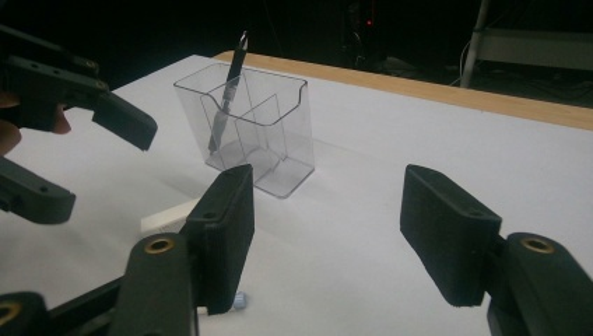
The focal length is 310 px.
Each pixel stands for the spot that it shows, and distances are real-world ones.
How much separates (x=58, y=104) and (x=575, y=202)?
41.0 centimetres

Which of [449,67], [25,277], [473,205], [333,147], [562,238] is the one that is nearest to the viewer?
[473,205]

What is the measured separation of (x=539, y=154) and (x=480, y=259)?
12.93 inches

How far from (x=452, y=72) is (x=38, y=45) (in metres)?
2.064

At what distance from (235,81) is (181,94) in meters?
0.056

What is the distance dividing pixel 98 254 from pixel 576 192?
1.432 feet

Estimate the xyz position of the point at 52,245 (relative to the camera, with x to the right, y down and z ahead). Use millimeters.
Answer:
(-234, 75, 289)

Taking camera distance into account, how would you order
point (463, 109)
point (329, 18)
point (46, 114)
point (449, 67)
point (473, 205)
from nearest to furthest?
point (473, 205), point (46, 114), point (463, 109), point (329, 18), point (449, 67)

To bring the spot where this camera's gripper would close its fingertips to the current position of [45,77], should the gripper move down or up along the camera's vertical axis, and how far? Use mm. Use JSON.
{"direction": "up", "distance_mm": 60}

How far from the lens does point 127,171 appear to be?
14.64 inches

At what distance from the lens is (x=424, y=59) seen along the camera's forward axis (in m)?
1.916

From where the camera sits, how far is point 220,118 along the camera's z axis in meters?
0.283

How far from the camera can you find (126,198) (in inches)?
13.11

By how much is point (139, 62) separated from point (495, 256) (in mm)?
1146

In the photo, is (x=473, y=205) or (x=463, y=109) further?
(x=463, y=109)

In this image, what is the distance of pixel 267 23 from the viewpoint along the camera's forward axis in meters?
1.473

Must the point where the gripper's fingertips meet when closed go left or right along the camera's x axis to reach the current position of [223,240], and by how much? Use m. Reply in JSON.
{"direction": "left", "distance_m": 0.023}

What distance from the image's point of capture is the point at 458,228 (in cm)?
7.0

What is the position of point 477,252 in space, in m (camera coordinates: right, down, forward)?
(0.042, 0.019, 0.069)

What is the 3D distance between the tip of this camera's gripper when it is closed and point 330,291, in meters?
0.141

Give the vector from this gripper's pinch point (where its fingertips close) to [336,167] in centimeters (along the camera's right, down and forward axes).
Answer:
(3.6, -0.7, 22.4)

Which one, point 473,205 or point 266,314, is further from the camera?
point 266,314

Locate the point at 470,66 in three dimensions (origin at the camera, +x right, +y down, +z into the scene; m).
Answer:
(0.918, -0.533, 1.589)

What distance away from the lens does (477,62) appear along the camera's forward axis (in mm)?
1913

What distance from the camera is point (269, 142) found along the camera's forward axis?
0.857 ft

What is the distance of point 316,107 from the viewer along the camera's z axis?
0.447 meters

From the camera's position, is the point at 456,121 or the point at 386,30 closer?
the point at 456,121
